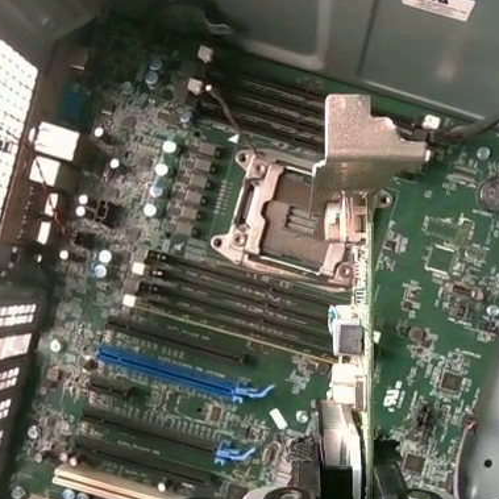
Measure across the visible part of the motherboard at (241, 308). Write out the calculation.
Real size ≈ 29.4 cm
Opposite edges: (44, 260), (490, 370)
Size in the image = sqrt((490 - 44)^2 + (370 - 260)^2) = 459 px
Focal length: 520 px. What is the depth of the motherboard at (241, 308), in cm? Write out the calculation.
Depth = focal length * real size / size in the image = 520 * 29.4 / 459 = 33.3 cm
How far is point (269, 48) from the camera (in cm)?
32.0
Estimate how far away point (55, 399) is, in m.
0.334
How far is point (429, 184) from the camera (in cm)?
33.1
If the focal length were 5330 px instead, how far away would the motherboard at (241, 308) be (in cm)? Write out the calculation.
Depth = focal length * real size / size in the image = 5330 * 29.4 / 459 = 341.4 cm
